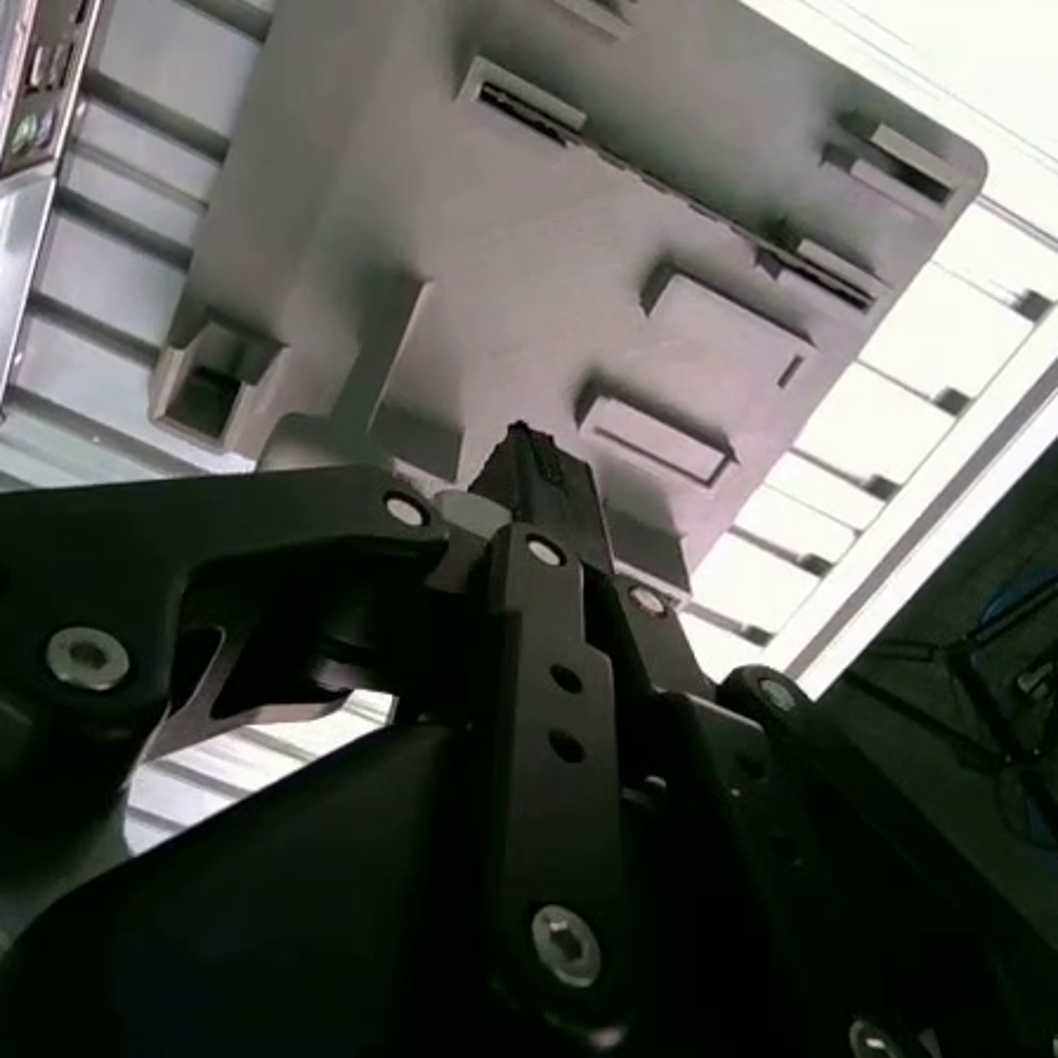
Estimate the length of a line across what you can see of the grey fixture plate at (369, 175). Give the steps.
Actual size ≈ 22.3 cm
Edges: (227, 158), (880, 322)
Apparent size = √((880 - 227)² + (322 - 158)²) = 673 px
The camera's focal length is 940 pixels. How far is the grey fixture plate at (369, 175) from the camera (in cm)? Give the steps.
Distance from the camera = focal length · actual size / apparent size = 940 · 22.3 / 673 = 31.1 cm
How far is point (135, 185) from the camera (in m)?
0.312
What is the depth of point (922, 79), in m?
0.280
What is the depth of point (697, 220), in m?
0.300
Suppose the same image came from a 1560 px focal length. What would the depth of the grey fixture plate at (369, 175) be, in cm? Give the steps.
Distance from the camera = focal length · actual size / apparent size = 1560 · 22.3 / 673 = 51.7 cm
